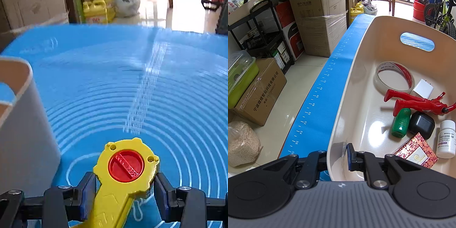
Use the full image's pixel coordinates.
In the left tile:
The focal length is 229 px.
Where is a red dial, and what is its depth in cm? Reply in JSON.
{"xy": [127, 166], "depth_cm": 14.0}
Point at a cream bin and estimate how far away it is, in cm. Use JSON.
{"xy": [13, 107], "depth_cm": 13.6}
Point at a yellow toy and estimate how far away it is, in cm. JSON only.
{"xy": [123, 186], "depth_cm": 13.0}
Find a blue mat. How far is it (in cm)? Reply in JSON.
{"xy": [218, 126], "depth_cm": 26.2}
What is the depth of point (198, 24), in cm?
145.6
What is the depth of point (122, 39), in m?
0.414
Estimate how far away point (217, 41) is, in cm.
39.0
